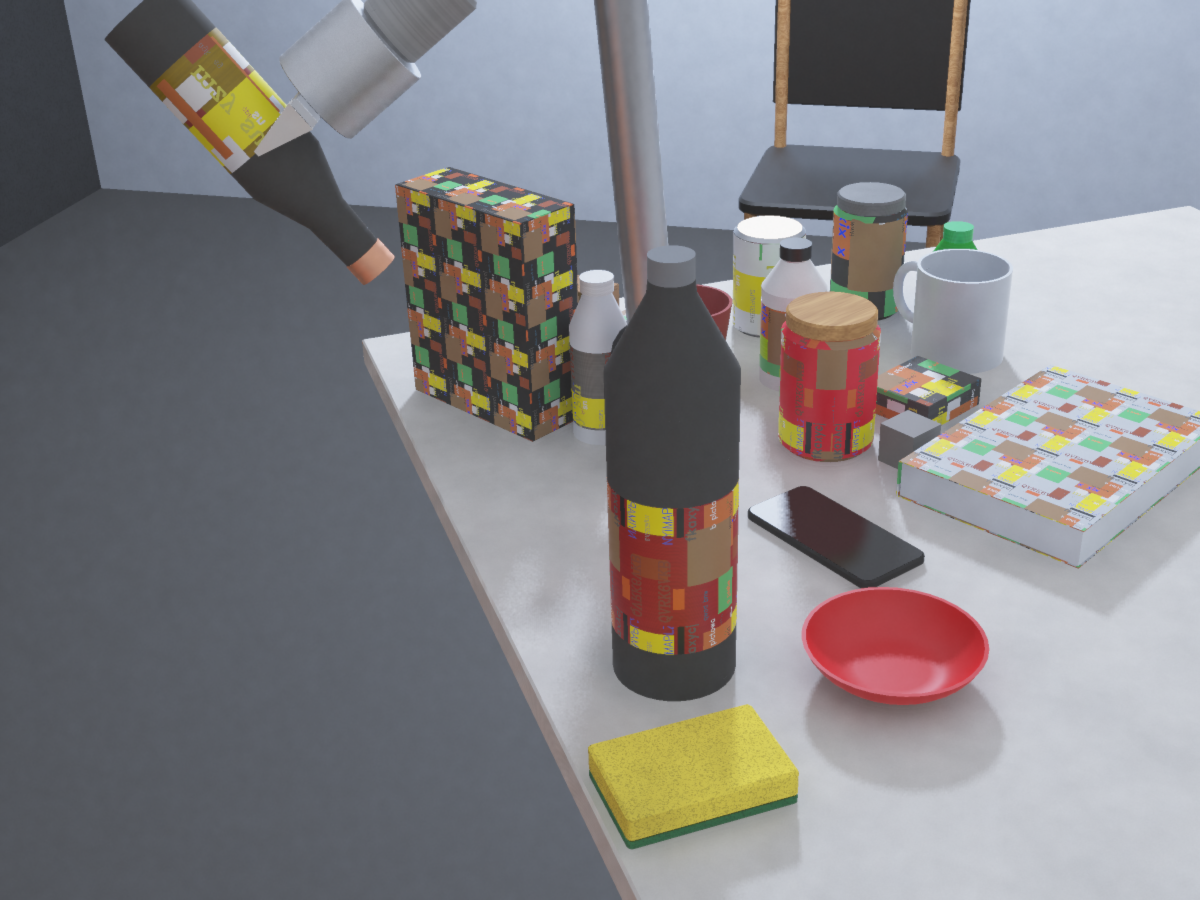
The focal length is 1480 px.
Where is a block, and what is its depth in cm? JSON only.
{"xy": [905, 436], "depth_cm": 127.0}
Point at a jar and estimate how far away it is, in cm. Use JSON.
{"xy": [829, 376], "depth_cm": 125.9}
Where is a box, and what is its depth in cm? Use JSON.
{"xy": [926, 390], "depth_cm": 136.0}
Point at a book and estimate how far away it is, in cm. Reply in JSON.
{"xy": [1056, 463], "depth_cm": 122.2}
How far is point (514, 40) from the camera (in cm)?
415.5
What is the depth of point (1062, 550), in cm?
115.3
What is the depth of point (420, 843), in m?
2.106
